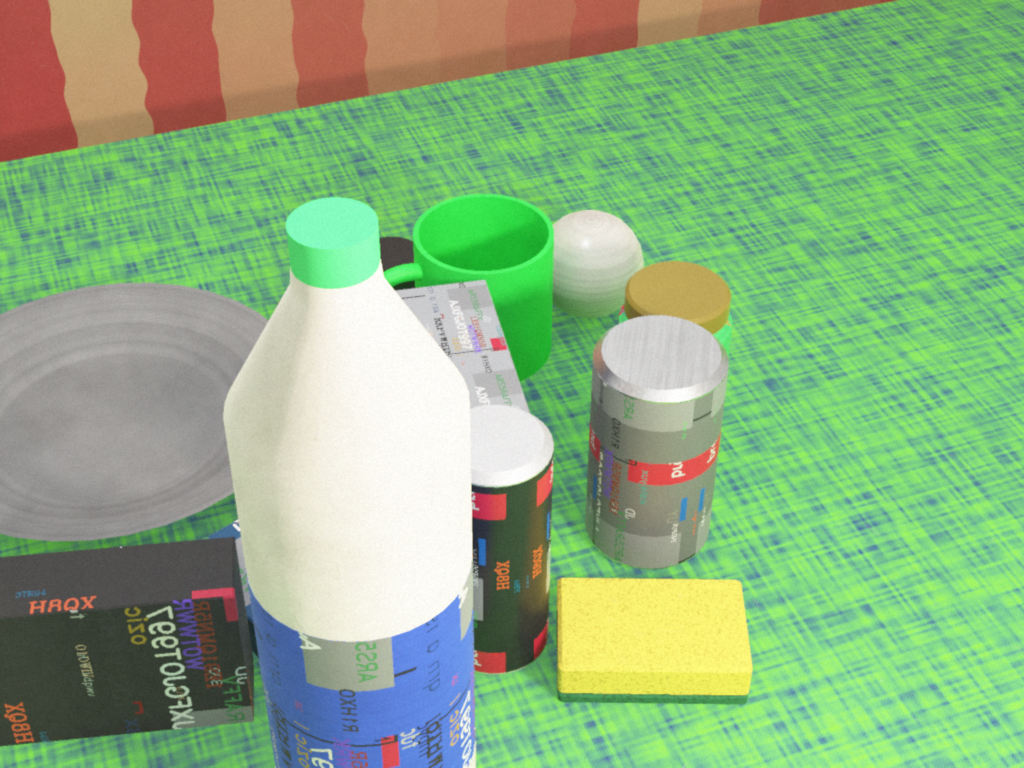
i need the depth for the can near (654,440)
[cm] 76.3cm
From where the camera sits, does the plate near (117,408) lie nearer than the sponge near (652,641)? no
Please report how much more distance separates the camera from the surface at (515,484) than from the surface at (358,360). [cm] 16.0cm
The bottle near (355,512) nearer to the lens than the surface at (515,239)? yes
Can you see whether the surface at (521,295) or the surface at (777,107) is farther from the camera? the surface at (777,107)
Can you tell me whether the surface at (488,403) or the surface at (224,226) is closer to the camera? the surface at (488,403)
how far between the plate near (117,408) and the surface at (521,295)
[cm] 24.2cm
